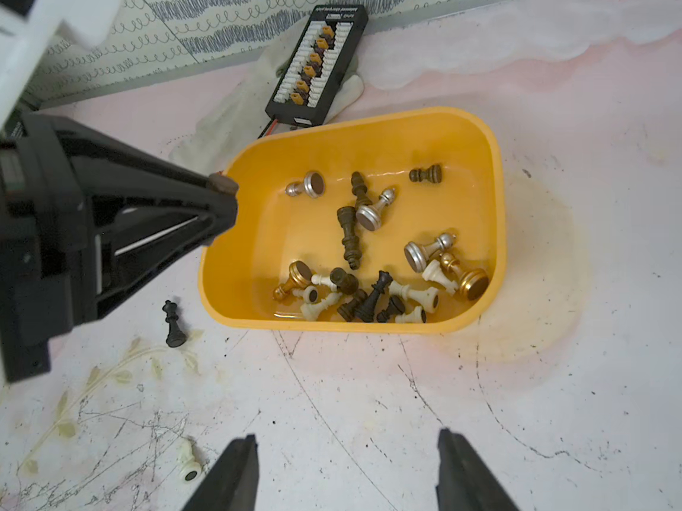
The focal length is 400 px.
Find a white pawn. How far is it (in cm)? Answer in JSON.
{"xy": [423, 296], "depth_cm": 30.7}
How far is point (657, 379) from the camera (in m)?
0.25
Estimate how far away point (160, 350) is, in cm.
40.6
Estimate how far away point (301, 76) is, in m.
0.43
